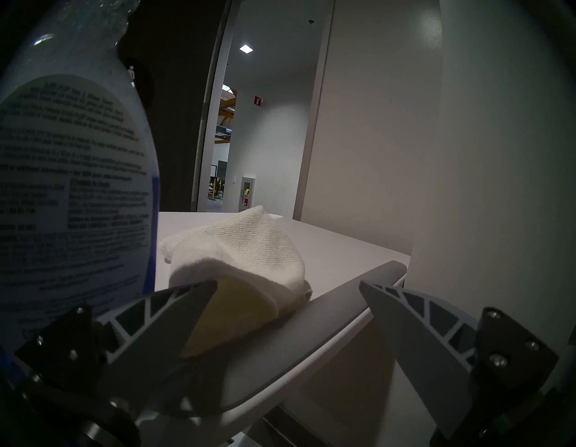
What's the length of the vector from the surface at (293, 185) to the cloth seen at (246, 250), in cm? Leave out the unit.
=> 268.2
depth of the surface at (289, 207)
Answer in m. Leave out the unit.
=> 2.908
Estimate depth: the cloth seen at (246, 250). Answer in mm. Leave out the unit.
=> 213
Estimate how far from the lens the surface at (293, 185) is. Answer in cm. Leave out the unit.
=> 283.8
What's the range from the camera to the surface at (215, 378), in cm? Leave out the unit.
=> 10.9
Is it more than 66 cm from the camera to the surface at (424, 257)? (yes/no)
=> No.
